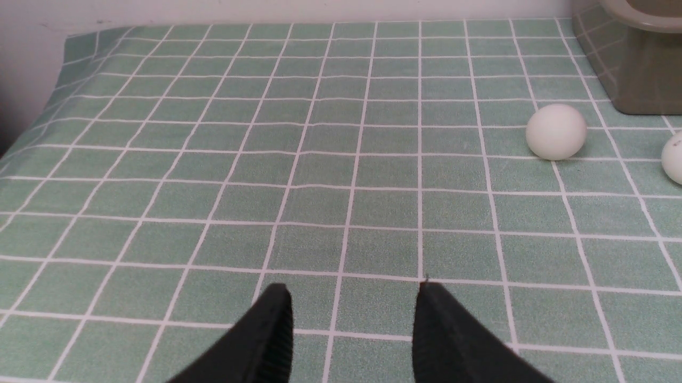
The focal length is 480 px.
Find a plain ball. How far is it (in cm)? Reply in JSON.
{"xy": [557, 125], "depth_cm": 33.9}
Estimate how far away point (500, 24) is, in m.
0.525
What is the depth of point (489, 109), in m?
0.413
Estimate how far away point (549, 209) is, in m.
0.325
